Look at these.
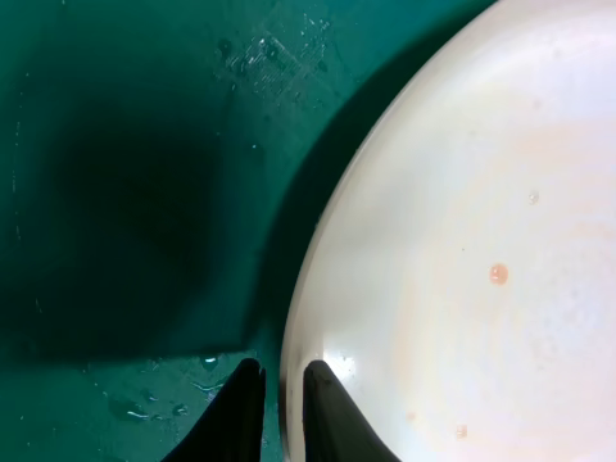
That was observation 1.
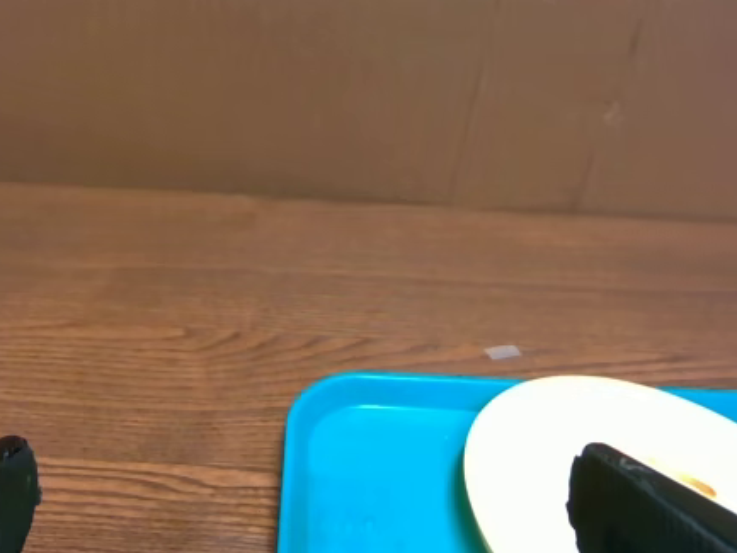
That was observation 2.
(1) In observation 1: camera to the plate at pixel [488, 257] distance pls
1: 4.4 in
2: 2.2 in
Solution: 1
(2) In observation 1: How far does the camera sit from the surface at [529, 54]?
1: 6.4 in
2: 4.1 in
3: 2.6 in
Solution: 2
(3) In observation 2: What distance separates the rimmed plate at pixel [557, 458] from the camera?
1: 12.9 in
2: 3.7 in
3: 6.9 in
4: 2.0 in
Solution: 1
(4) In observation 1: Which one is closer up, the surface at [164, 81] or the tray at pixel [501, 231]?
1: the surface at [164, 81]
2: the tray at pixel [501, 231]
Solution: 1
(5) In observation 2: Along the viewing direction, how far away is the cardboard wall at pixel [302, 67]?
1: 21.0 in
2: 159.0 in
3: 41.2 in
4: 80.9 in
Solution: 1
